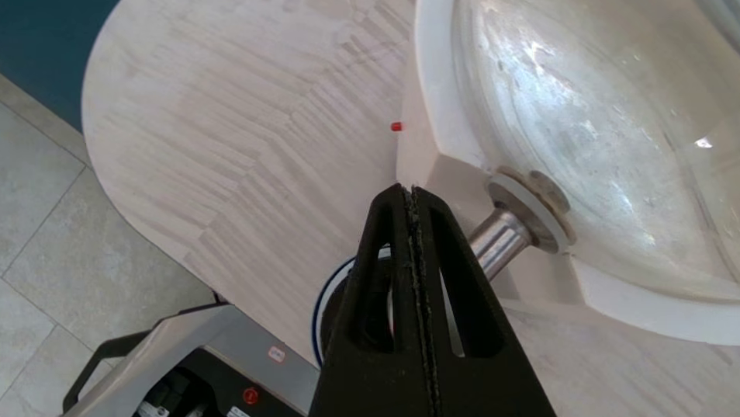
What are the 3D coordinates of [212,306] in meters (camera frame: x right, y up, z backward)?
(-0.308, -0.190, -0.951)

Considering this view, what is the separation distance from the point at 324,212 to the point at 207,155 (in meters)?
0.108

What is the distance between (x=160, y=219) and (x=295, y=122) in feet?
0.446

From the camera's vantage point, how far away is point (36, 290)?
125.5 cm

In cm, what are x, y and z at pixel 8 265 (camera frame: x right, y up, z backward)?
(-95.5, -14.9, -127.1)

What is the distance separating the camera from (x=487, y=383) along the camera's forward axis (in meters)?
0.077

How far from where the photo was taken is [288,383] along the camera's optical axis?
0.920 m

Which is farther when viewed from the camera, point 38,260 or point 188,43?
point 38,260

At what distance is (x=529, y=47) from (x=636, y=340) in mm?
312

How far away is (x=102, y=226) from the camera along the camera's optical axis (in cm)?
127.3

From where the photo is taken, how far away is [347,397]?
0.074 m

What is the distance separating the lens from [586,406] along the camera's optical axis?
1.228 feet

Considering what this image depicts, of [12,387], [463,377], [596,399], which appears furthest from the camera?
[12,387]

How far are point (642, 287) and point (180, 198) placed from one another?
1.149ft

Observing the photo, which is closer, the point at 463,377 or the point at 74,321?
the point at 463,377

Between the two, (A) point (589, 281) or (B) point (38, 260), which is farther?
(B) point (38, 260)

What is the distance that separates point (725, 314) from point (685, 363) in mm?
276

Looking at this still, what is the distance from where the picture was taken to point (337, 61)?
420 mm

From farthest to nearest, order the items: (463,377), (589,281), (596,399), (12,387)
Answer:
(12,387) > (596,399) > (589,281) > (463,377)

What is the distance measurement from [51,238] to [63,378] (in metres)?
0.361

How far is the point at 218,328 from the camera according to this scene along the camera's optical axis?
94.1 cm

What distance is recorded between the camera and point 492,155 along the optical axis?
146 mm

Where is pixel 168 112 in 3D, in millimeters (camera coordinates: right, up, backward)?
(-170, 80, -414)
